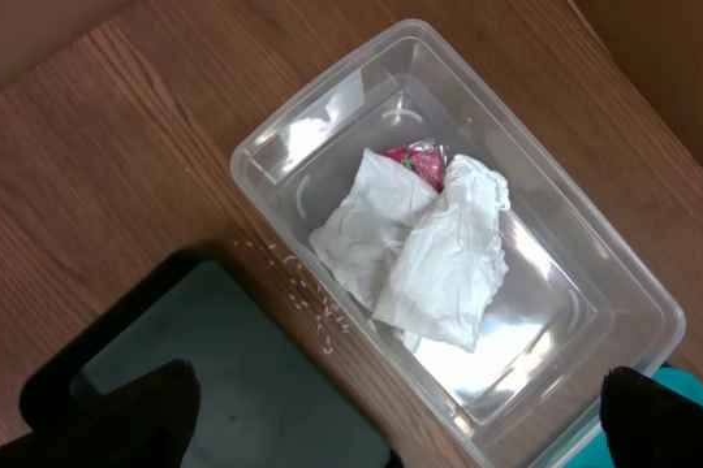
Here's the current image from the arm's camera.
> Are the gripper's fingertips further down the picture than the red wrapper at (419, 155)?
Yes.
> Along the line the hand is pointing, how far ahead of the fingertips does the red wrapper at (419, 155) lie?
31.0 cm in the pointing direction.
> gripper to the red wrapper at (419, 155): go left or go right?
Right!
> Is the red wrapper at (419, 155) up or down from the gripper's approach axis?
It's down.
